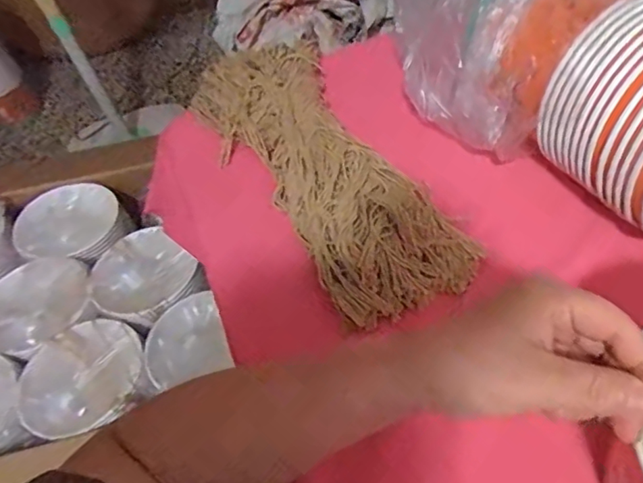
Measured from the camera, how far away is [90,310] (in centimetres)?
88.7

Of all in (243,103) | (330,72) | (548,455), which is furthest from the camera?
(330,72)

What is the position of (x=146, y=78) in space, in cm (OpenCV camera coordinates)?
(-63.1, -60.6, 208.1)

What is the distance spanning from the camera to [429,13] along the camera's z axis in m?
0.512

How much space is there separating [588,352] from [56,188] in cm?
100.2

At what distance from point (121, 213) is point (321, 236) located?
2.028 ft

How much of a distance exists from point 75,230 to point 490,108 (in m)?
0.778

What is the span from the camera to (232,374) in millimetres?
363

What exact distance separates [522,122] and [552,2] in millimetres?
106

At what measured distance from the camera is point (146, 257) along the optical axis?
0.908m

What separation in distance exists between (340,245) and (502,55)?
0.714ft

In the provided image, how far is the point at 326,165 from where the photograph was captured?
0.487m

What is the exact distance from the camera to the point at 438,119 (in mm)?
504

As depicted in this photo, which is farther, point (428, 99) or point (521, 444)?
point (428, 99)

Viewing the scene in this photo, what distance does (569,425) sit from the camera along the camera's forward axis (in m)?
0.347

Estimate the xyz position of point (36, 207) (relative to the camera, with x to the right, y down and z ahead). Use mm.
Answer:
(-485, -63, 1018)

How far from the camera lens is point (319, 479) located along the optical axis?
1.162 ft

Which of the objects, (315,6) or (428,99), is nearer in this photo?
(428,99)

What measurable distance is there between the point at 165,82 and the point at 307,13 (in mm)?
1156

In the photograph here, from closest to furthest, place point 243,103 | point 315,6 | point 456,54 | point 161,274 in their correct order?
point 456,54
point 243,103
point 161,274
point 315,6

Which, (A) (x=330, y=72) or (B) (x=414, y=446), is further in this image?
(A) (x=330, y=72)

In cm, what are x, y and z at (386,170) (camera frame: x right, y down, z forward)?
(6.2, -6.7, 49.5)

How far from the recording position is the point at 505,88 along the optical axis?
452mm
